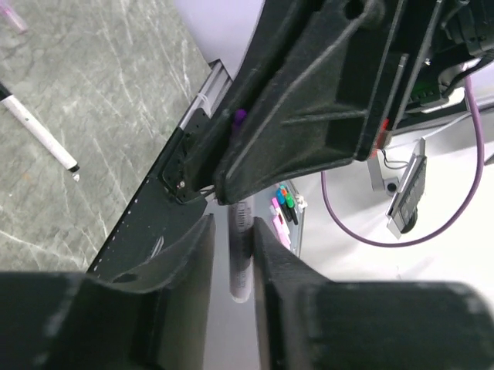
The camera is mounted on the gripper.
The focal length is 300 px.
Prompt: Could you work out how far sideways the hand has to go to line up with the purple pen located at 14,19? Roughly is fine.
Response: Left 241 mm

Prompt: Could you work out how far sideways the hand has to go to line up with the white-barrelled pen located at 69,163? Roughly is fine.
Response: Left 189 mm

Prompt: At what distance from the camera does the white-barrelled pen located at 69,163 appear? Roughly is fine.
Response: 329 mm

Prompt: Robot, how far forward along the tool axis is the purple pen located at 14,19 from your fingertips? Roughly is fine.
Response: 252 mm

